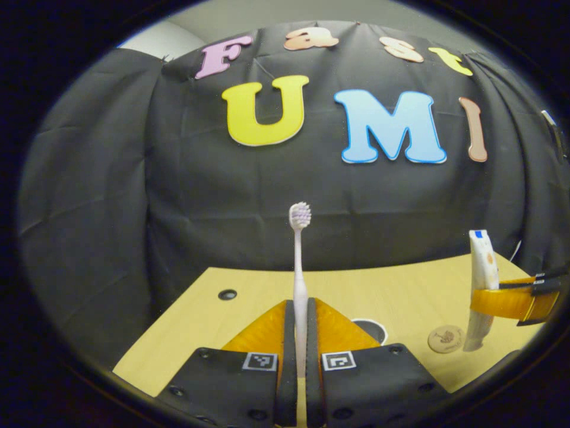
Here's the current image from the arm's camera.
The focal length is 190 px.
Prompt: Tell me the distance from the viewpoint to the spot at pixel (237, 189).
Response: about 0.69 m

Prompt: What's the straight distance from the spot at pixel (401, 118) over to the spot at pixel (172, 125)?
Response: about 0.93 m

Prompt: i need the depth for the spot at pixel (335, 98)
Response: about 0.55 m

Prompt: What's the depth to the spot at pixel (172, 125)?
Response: about 0.66 m

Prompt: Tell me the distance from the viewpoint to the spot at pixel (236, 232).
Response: about 0.73 m

